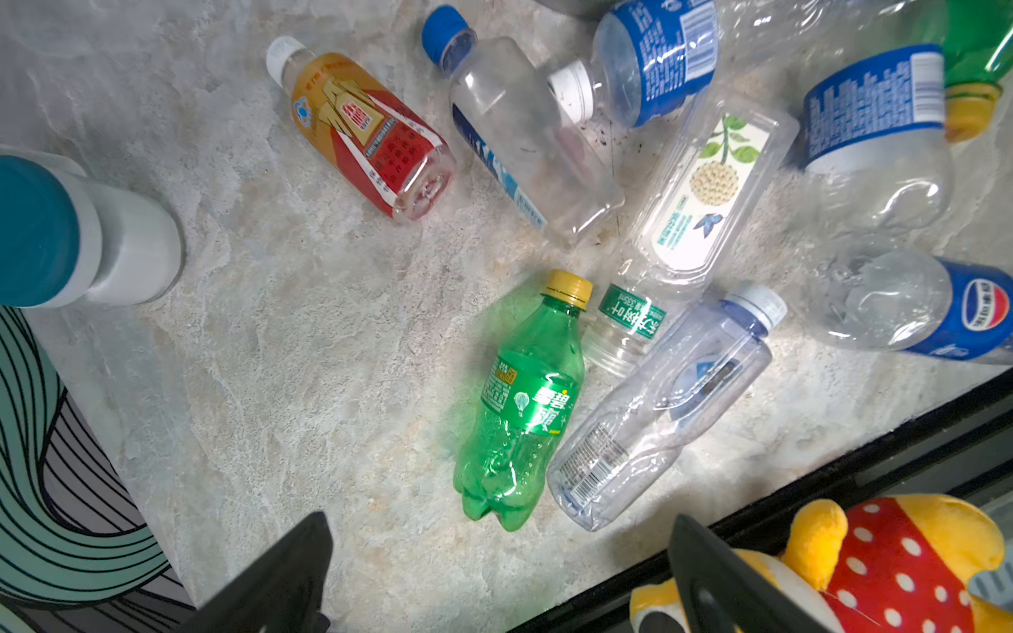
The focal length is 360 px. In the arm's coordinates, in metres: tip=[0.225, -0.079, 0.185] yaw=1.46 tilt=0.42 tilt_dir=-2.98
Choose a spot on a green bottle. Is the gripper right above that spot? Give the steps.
Green bottle: at (536, 376)
Going straight down, the gripper lands at: (519, 403)
Error right in the picture ≈ 0.009 m
Error up in the picture ≈ 0.015 m
Picture right, in the arm's axes = (cos(yaw), sin(yaw)) = (cos(1.46), sin(1.46)) = (0.111, 0.994)
Picture up, in the arm's axes = (-sin(yaw), cos(yaw)) = (-0.994, 0.111)
Move = error right × picture right + error up × picture up = 0.009 × (0.111, 0.994) + 0.015 × (-0.994, 0.111) = (-0.014, 0.011) m
Goal = tip + move = (0.225, -0.079) + (-0.014, 0.011) = (0.211, -0.068) m
Distance to move = √((-0.014)² + 0.011²) = 0.018 m
Lined up (within 0.02 m)? 0.018 < 0.02, so yes
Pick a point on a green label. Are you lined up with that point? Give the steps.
Green label: at (631, 310)
Going straight down, the gripper lands at: (519, 403)
Error right in the picture ≈ 0.069 m
Error up in the picture ≈ 0.052 m
Picture right, in the arm's axes = (cos(yaw), sin(yaw)) = (cos(1.46), sin(1.46)) = (0.111, 0.994)
Picture up, in the arm's axes = (-sin(yaw), cos(yaw)) = (-0.994, 0.111)
Move = error right × picture right + error up × picture up = 0.069 × (0.111, 0.994) + 0.052 × (-0.994, 0.111) = (-0.044, 0.074) m
Goal = tip + move = (0.225, -0.079) + (-0.044, 0.074) = (0.181, -0.005) m
Distance to move = √((-0.044)² + 0.074²) = 0.086 m
Lined up (within 0.02 m)? 0.086 ≥ 0.02, so no
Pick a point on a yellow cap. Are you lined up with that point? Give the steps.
Yellow cap: at (567, 286)
Going straight down, the gripper lands at: (519, 403)
Error right in the picture ≈ 0.029 m
Error up in the picture ≈ 0.066 m
Picture right, in the arm's axes = (cos(yaw), sin(yaw)) = (cos(1.46), sin(1.46)) = (0.111, 0.994)
Picture up, in the arm's axes = (-sin(yaw), cos(yaw)) = (-0.994, 0.111)
Move = error right × picture right + error up × picture up = 0.029 × (0.111, 0.994) + 0.066 × (-0.994, 0.111) = (-0.062, 0.036) m
Goal = tip + move = (0.225, -0.079) + (-0.062, 0.036) = (0.163, -0.043) m
Distance to move = √((-0.062)² + 0.036²) = 0.072 m
Lined up (within 0.02 m)? 0.072 ≥ 0.02, so no
